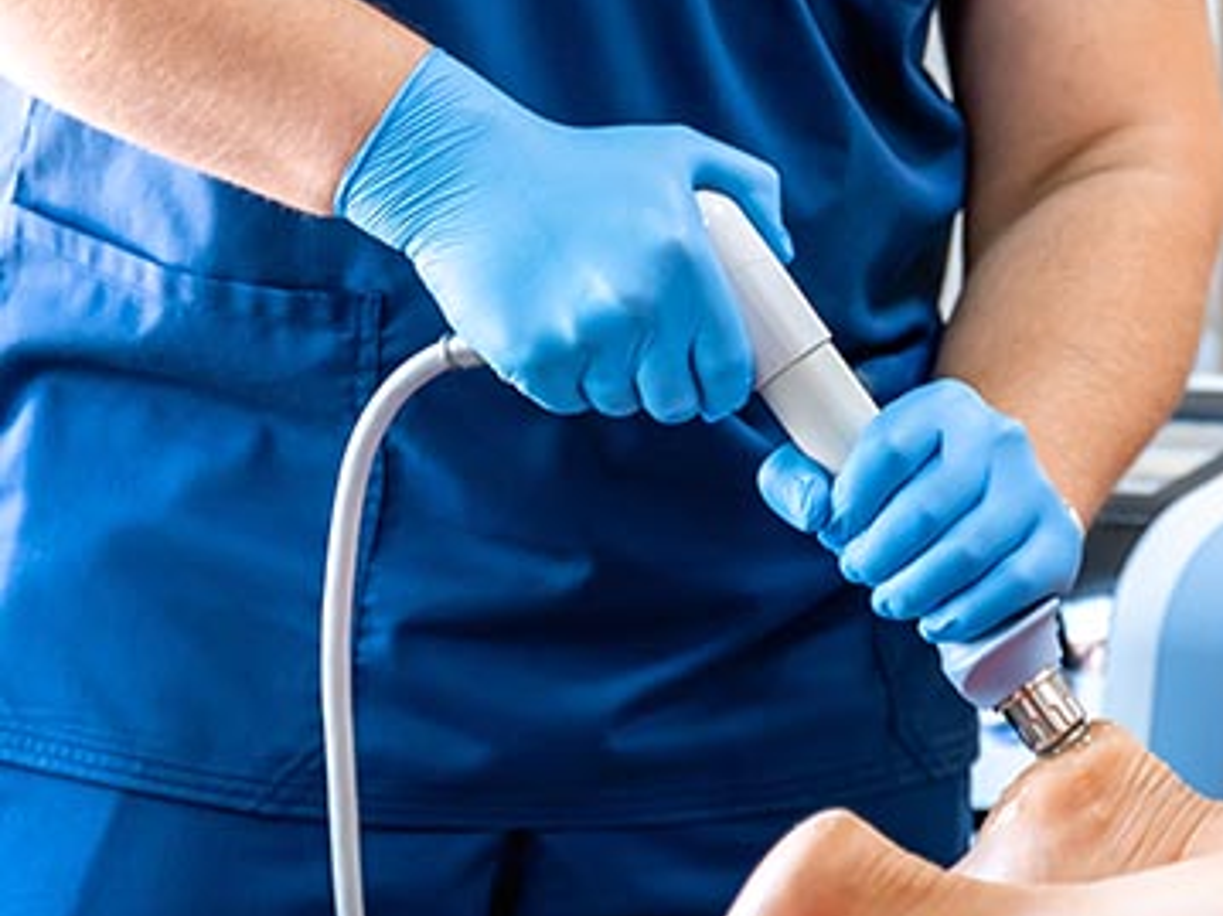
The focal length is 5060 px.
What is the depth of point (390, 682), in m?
1.989
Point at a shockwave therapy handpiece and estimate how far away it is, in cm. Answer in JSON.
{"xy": [832, 434], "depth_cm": 186.2}
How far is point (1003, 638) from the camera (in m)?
1.883
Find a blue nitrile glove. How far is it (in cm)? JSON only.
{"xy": [563, 243], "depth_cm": 180.5}
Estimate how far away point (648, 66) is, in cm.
203.1
